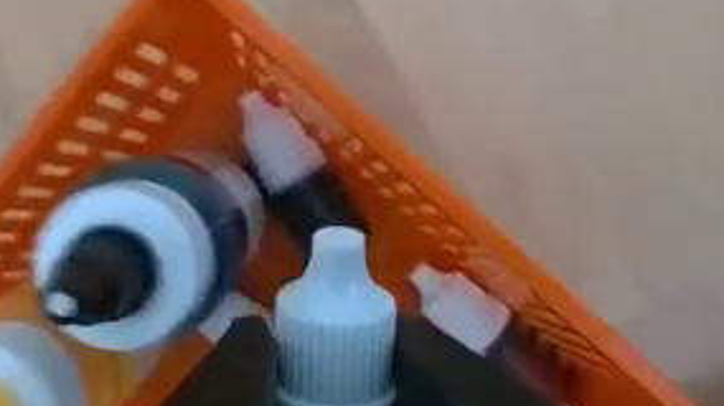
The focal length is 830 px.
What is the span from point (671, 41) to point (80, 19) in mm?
162

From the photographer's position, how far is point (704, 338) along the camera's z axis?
0.783ft

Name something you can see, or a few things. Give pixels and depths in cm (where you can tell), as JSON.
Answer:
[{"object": "white-capped bottle", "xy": [334, 359], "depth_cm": 9.3}, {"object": "orange bin", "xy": [166, 79]}]

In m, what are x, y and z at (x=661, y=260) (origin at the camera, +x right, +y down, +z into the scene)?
(0.080, 0.016, 0.237)

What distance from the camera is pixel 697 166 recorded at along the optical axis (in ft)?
0.771

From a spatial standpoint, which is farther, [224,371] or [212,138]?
[212,138]

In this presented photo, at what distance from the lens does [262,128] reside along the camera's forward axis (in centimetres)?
21.3

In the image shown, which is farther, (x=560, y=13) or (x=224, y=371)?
(x=560, y=13)

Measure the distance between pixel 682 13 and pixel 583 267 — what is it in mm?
72

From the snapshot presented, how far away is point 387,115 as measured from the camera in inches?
9.06

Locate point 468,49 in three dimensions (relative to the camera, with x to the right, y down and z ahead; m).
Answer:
(0.028, -0.042, 0.230)

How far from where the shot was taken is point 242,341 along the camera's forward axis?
0.312 feet

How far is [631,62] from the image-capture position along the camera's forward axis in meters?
0.232

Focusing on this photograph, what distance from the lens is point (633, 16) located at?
23.1 cm

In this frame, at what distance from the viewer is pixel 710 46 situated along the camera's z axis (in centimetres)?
23.3

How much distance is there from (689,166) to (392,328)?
164mm

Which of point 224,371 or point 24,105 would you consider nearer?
point 224,371

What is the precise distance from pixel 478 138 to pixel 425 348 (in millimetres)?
144
